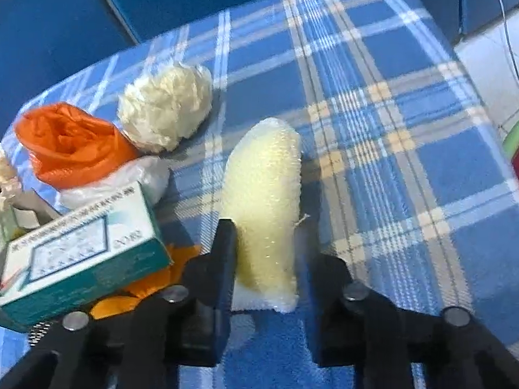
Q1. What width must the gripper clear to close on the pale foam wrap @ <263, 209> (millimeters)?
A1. To grasp the pale foam wrap @ <263, 209>, the gripper must open about 34 mm.

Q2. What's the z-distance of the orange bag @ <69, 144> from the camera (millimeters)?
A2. Along the camera's viewing axis, the orange bag @ <69, 144> is 187 mm out.

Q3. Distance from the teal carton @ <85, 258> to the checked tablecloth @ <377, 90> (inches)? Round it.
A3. Going straight from the checked tablecloth @ <377, 90> to the teal carton @ <85, 258> covers 7 in.

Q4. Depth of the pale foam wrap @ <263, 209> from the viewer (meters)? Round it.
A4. The pale foam wrap @ <263, 209> lies at roughly 0.13 m from the camera.

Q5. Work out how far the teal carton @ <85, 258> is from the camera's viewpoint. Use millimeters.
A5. From where the picture was taken, the teal carton @ <85, 258> is about 121 mm away.

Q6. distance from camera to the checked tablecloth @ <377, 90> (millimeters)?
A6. The checked tablecloth @ <377, 90> has a depth from the camera of 185 mm.

